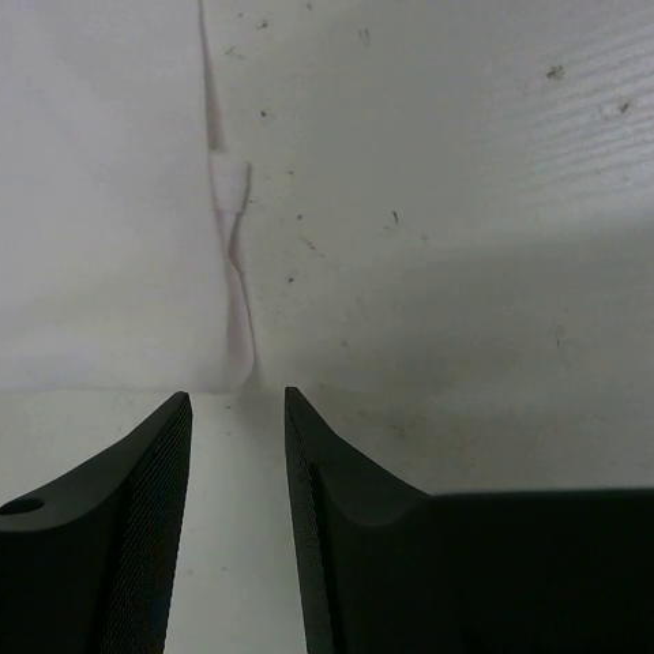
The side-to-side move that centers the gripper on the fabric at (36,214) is 8.5 cm to the left.
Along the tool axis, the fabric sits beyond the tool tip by 10.0 cm.
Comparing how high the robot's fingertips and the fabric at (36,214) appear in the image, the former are lower.
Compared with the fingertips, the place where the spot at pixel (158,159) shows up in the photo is higher.
